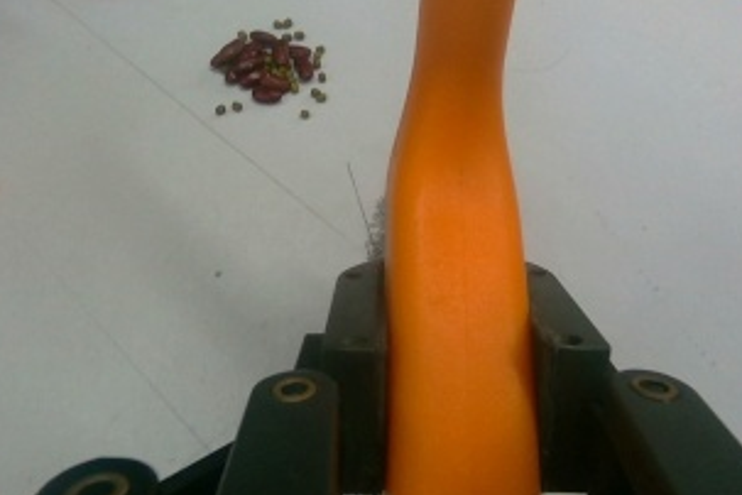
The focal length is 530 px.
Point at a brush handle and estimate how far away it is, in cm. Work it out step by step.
Location: (454, 226)
Opposite edges: (385, 274), (525, 274)
Apparent size = 525 − 385 = 140 px
Actual size ≈ 2.4 cm
Distance from the camera = focal length × actual size / apparent size = 530 × 2.4 / 140 = 9.1 cm
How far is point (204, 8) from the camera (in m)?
0.297
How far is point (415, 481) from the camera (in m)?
0.074
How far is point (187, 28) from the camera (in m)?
0.288
